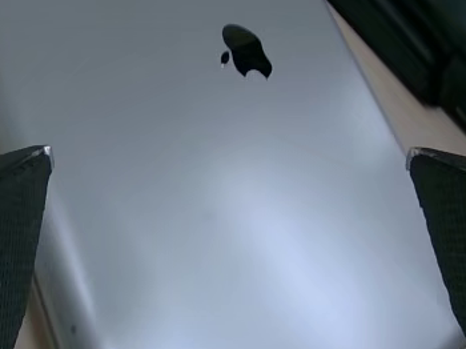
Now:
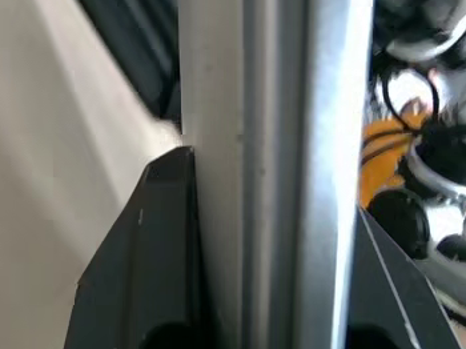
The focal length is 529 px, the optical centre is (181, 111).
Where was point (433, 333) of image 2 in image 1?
on the gripper
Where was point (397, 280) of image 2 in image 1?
on the gripper
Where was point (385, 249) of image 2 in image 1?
on the gripper
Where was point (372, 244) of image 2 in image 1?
on the gripper
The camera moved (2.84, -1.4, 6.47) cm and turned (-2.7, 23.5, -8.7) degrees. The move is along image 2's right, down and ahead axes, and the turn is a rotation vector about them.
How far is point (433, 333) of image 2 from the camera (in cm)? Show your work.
Match in image 1: it moves with the camera, so can't triangulate
Depth ≈ 6.2 cm
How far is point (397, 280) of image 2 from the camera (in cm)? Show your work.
Match in image 1: it moves with the camera, so can't triangulate
Depth ≈ 6.7 cm
